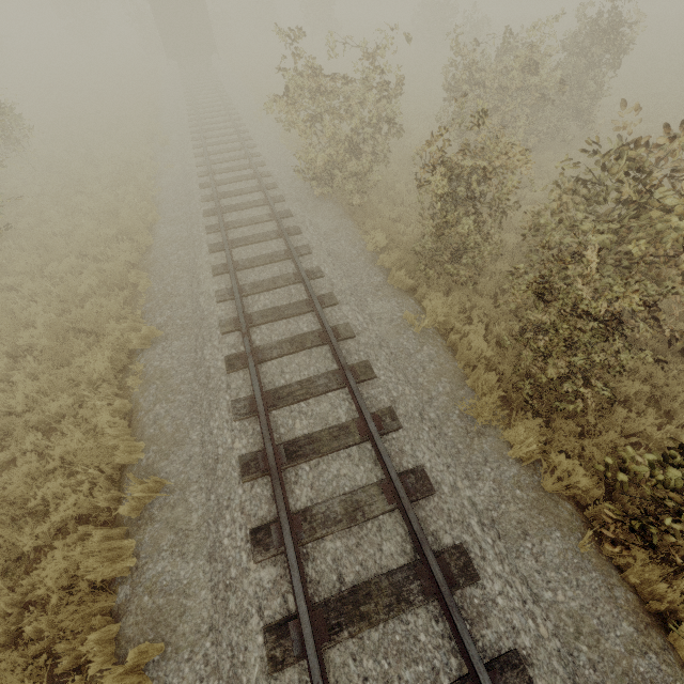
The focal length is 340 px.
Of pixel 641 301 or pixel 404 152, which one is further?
pixel 404 152

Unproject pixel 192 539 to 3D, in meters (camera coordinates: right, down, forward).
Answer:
(-1.99, 2.64, 4.57)

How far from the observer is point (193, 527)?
15.3ft

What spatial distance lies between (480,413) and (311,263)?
17.0 ft

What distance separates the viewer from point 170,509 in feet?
15.9

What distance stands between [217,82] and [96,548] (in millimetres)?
27337

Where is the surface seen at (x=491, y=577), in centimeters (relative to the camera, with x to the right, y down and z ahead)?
(175, 277, 402)

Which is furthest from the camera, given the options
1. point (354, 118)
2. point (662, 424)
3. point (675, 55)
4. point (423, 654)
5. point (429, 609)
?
point (675, 55)

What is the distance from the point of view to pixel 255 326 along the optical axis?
7016 millimetres

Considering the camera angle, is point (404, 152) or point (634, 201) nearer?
point (634, 201)

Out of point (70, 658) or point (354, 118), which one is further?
point (354, 118)

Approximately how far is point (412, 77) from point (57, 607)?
2914 centimetres

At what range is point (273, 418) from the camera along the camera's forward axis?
18.3 ft

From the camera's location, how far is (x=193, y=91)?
21.0 metres

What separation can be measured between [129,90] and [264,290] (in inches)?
1009

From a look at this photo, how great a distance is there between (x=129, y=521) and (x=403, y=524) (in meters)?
3.87

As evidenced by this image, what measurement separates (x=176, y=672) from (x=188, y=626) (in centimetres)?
38

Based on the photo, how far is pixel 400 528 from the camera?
441 centimetres

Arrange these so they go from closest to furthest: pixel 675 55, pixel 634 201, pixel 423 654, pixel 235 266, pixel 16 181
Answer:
1. pixel 423 654
2. pixel 634 201
3. pixel 235 266
4. pixel 16 181
5. pixel 675 55

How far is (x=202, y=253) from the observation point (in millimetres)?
8938

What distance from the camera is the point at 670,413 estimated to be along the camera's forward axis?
608 cm

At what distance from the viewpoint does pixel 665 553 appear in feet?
15.4
